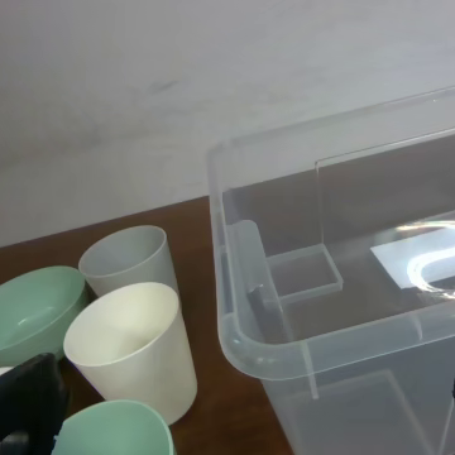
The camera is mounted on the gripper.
<question>Turn this picture through a full turn: is the teal cup @ x=12, y=327 then on the left or right of it?</question>
<answer>left</answer>
<question>Could the gripper sweep through the whole right half of the photo and hit the part of the container @ x=441, y=219?</question>
<answer>yes</answer>
